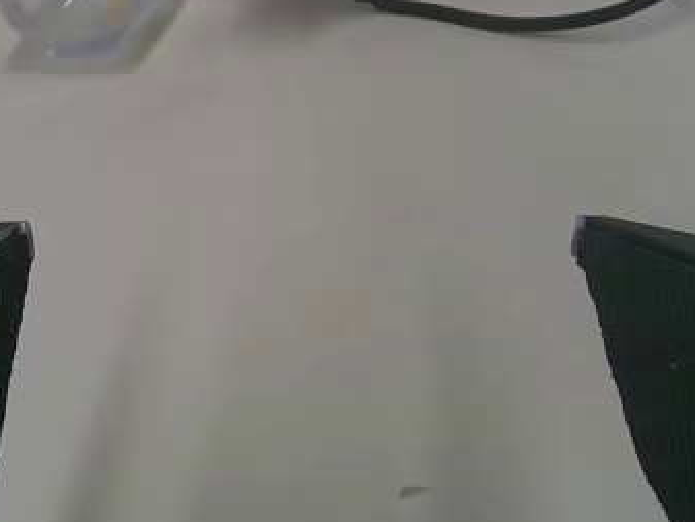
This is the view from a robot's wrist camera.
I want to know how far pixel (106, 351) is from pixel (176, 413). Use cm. Best guess: 3.0 centimeters.
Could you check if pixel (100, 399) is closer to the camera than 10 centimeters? No.
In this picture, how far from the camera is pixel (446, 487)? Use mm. Somewhere near 194 millimeters.
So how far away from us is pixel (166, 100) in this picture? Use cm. Depth: 30.2 centimeters.
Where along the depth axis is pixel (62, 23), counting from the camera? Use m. It's about 0.320 meters away.
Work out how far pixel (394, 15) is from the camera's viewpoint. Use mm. Pixel (394, 15) sits about 329 millimeters away.
